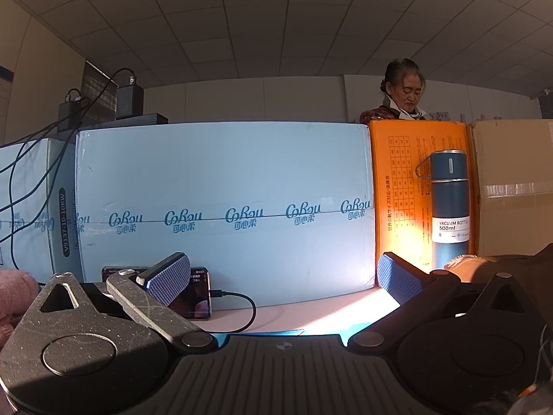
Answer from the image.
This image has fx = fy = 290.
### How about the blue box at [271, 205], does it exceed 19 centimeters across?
yes

